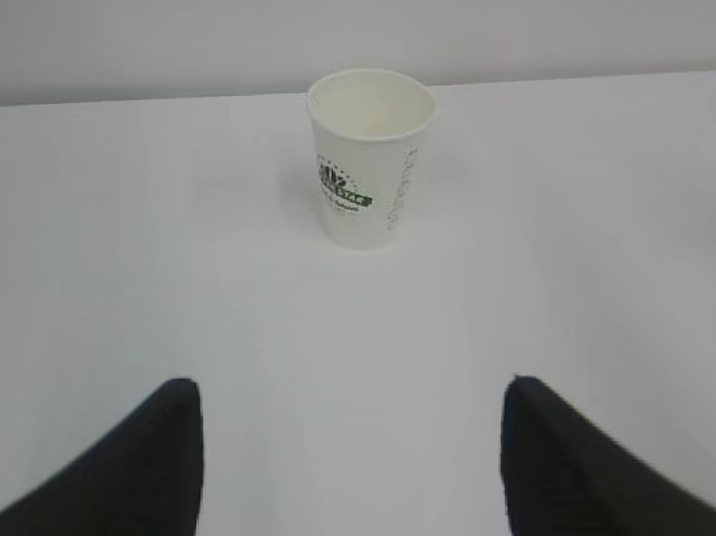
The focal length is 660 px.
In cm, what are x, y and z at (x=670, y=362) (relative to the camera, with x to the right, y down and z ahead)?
(21.4, 6.4, 46.8)

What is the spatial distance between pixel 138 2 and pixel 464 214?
0.35 meters

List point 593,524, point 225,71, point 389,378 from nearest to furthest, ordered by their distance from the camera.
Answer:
point 593,524, point 389,378, point 225,71

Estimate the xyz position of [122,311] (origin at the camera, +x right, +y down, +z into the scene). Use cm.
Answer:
(-16.6, 3.1, 46.8)

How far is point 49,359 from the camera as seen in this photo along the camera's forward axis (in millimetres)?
438

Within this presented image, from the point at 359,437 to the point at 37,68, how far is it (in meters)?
0.47

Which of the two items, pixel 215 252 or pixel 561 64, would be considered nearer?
pixel 215 252

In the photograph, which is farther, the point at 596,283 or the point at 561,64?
the point at 561,64

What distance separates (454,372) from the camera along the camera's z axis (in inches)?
17.82

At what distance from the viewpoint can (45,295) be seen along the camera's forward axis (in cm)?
47.3

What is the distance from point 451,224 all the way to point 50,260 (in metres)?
0.31

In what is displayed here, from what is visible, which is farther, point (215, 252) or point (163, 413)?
point (215, 252)

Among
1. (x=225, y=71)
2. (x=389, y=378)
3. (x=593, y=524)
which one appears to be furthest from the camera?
(x=225, y=71)

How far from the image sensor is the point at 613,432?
42.8 centimetres

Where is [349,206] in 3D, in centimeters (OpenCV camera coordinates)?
(-0.6, -4.5, 48.5)

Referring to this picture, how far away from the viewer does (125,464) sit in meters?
0.09

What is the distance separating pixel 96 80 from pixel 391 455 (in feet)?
1.54

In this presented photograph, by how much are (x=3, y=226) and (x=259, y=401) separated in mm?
259

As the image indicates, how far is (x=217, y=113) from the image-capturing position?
633 millimetres

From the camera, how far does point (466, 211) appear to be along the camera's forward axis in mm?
561

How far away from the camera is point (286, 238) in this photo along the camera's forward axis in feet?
1.73

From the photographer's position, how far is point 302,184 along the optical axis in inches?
22.53

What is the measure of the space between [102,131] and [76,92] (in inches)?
3.28
